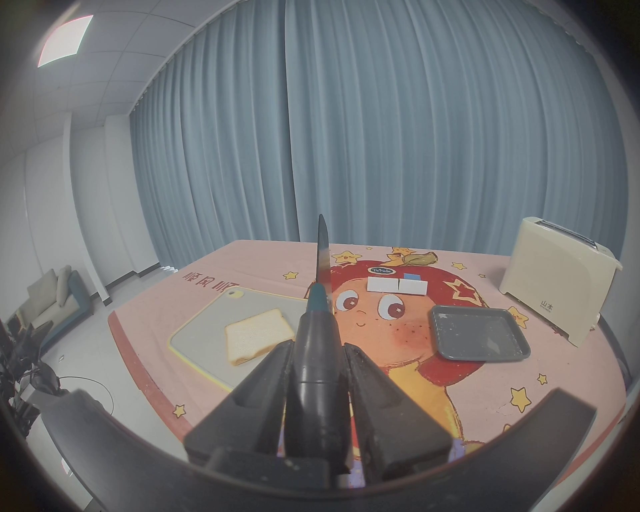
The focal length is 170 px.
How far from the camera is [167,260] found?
7.410ft

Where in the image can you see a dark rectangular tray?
[476,333]

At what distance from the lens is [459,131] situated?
2.039 ft

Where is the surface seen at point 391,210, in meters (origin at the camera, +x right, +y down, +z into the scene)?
(0.409, -0.257, 0.927)

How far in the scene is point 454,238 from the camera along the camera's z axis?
85.5 cm

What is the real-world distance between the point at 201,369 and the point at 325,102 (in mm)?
1194

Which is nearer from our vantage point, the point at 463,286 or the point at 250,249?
the point at 463,286

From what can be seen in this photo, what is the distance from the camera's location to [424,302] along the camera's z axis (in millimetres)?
282

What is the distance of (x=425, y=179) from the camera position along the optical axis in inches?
31.18

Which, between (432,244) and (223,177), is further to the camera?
(223,177)

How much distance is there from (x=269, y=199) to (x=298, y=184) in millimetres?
271

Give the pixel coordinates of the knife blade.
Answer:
[322, 257]

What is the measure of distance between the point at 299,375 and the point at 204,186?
1804 mm

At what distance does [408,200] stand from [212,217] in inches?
64.12

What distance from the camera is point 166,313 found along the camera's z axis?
29.7 cm

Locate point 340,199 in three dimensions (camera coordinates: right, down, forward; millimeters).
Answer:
(126, -338, 1017)

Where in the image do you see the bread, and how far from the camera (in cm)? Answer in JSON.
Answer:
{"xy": [256, 335], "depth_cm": 23.0}

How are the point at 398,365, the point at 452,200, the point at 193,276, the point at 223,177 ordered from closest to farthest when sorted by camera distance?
1. the point at 398,365
2. the point at 193,276
3. the point at 452,200
4. the point at 223,177

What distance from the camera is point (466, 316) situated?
218 millimetres

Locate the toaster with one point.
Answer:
(556, 276)

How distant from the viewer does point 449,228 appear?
0.85 m
